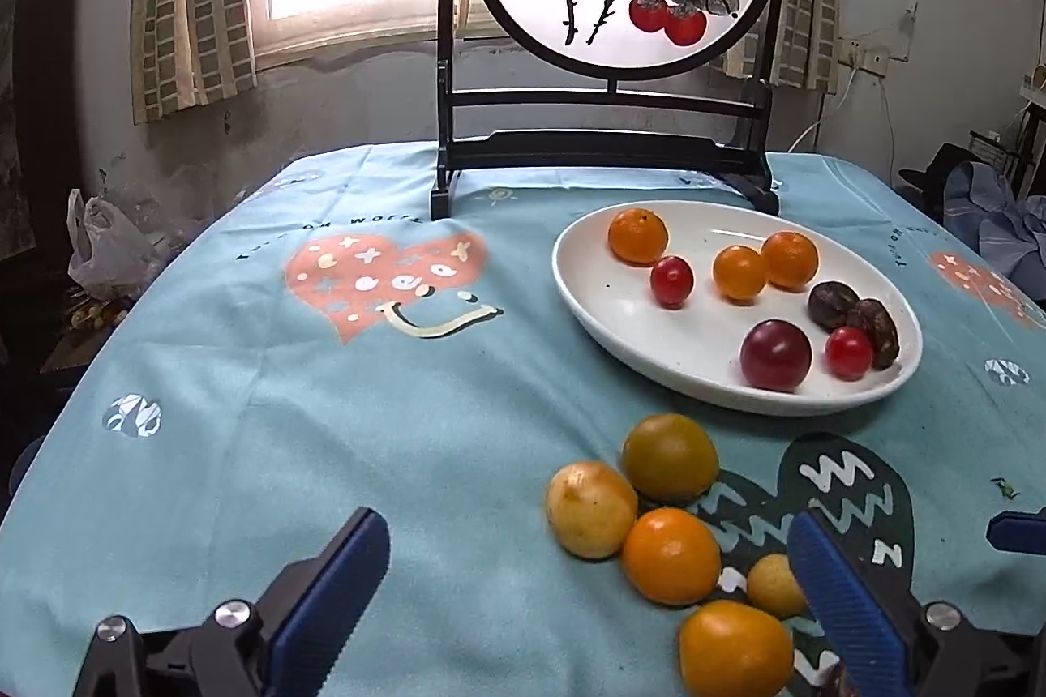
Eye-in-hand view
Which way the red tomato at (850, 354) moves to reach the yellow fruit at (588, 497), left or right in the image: left.
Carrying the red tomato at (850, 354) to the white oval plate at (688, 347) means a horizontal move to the left in the frame.
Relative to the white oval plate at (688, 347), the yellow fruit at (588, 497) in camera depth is closer.
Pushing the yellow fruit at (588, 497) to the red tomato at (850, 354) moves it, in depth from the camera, farther
